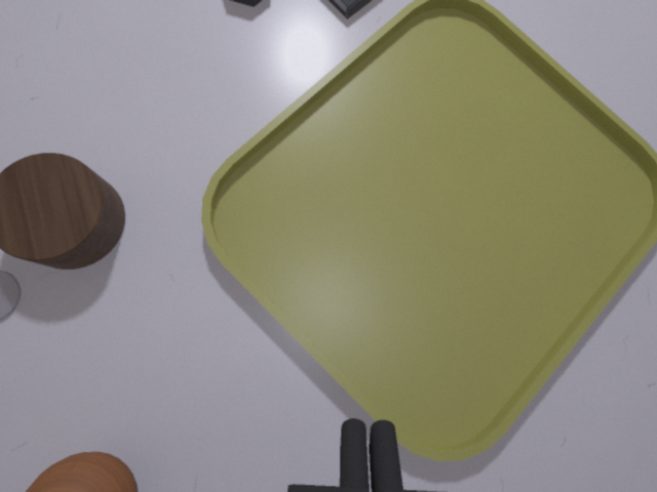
- Determine the distance from the tray at 439,221 to the surface at 553,67.
(A) 6 centimeters
(B) 12 centimeters
- B
- How far from the camera would you say the cylinder at 53,212 is?
(A) 95 centimeters
(B) 32 centimeters
(C) 18 centimeters
(D) 55 centimeters
- C
- Camera-wise, the surface at 613,29 or the tray at 439,221, which is closer?
(A) the surface at 613,29
(B) the tray at 439,221
- B
- Could you work out the distance between the cylinder at 53,212 and the surface at 124,177?
(A) 20 centimeters
(B) 12 centimeters
(C) 7 centimeters
(D) 4 centimeters
- D
- Depth reading at the surface at 652,113?
(A) 25 centimeters
(B) 12 centimeters
- A
